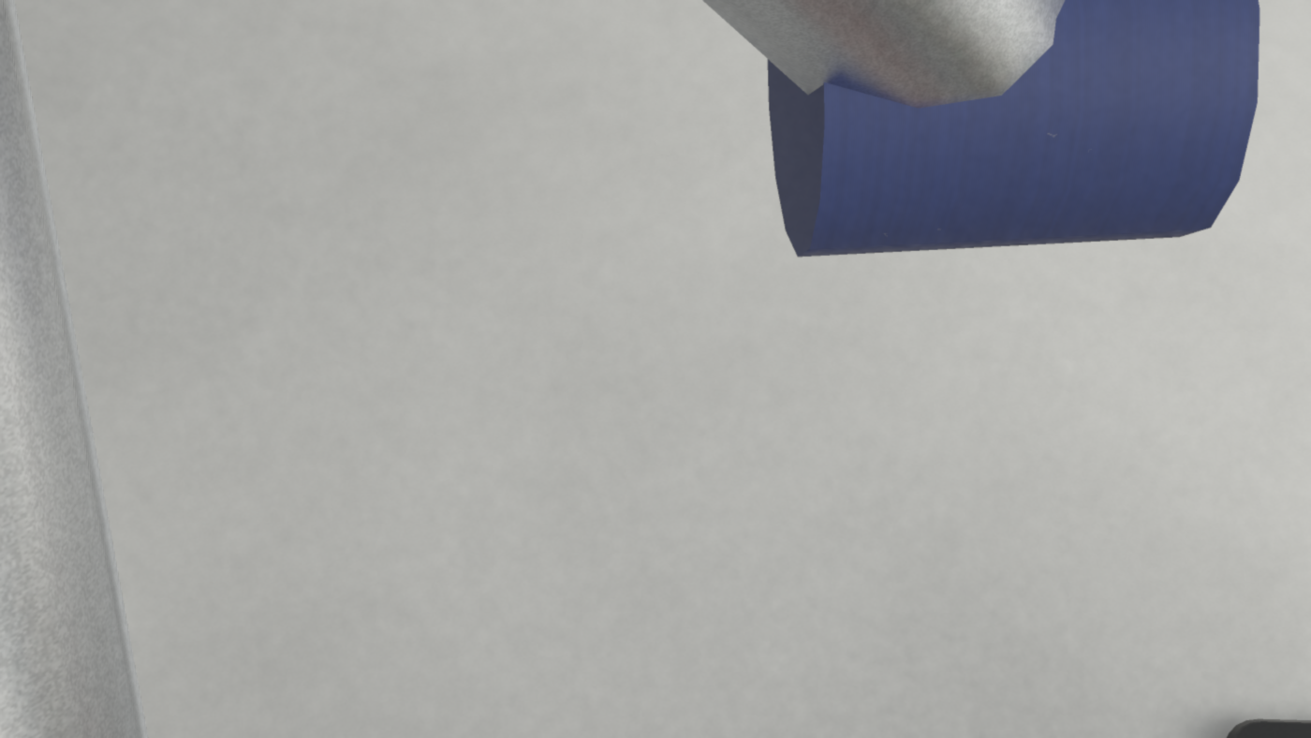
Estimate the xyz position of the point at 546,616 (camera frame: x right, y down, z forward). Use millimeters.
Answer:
(-30, 68, 454)

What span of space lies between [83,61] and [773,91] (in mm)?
397

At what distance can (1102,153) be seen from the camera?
0.816ft

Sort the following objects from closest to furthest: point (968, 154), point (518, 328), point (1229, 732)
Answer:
point (968, 154)
point (1229, 732)
point (518, 328)

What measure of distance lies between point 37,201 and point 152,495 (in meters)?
0.341

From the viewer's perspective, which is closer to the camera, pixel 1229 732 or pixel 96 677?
pixel 96 677

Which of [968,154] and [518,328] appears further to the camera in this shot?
[518,328]

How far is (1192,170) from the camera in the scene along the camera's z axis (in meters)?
0.252

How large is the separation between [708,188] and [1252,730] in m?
0.249

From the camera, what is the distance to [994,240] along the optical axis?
10.45 inches

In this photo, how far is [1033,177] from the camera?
0.821 ft

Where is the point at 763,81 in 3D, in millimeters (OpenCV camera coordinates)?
(39, -104, 605)

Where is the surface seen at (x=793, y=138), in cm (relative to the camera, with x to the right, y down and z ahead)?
(2.3, -3.8, 27.2)

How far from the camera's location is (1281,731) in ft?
1.393

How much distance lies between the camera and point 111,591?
0.173 m

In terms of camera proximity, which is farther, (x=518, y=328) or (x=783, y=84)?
(x=518, y=328)

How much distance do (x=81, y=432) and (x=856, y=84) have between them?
0.123 metres

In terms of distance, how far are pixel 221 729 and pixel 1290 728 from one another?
0.900 ft

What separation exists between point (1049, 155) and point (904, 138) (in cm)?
2.3

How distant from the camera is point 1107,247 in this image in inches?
21.68

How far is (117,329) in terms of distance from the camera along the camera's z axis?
20.56 inches

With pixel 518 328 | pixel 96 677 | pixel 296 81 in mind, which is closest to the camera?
pixel 96 677

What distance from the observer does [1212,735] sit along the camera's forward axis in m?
0.433
